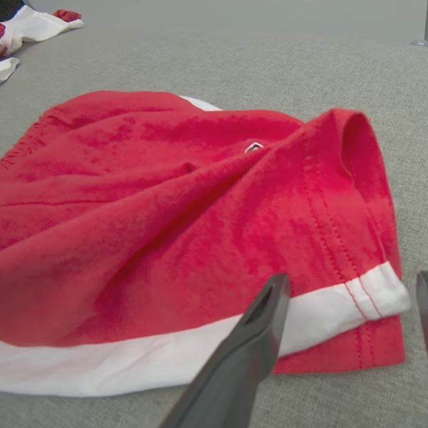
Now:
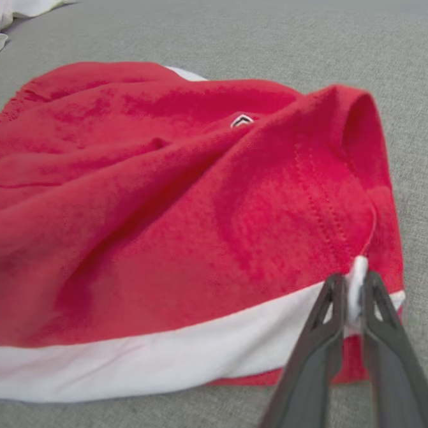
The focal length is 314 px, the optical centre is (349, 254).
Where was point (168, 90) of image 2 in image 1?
[185, 119]
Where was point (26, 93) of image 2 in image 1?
[49, 118]
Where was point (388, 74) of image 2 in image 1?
[379, 102]
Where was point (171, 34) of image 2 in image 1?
[178, 61]
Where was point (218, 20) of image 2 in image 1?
[222, 49]
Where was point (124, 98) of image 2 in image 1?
[145, 125]
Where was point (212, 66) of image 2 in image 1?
[218, 93]
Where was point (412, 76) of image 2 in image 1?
[400, 104]
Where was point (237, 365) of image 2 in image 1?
hidden
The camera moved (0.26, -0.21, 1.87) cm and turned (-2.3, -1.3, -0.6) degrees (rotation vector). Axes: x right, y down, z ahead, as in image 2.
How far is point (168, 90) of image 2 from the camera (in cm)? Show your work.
In image 1: (185, 119)
Lens distortion: small
With the camera's turn undone = (185, 119) rotated by (2.3, 1.3, 0.6) degrees = (193, 104)
Shift in x = 193 − 168 = 25 px
Pixels from centre = 193 − 349 = -156 px
Depth = (focal length × move right − pixels from centre × move ahead) / shift = (314 × 0.26 − (-156) × 1.87) / 25 = (81.64 − (-291.72)) / 25 = 373.36 / 25 = 14.9 cm
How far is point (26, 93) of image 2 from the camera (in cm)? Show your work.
In image 1: (49, 118)
Lens distortion: too large to triangulate
Depth ≈ 16.7 cm
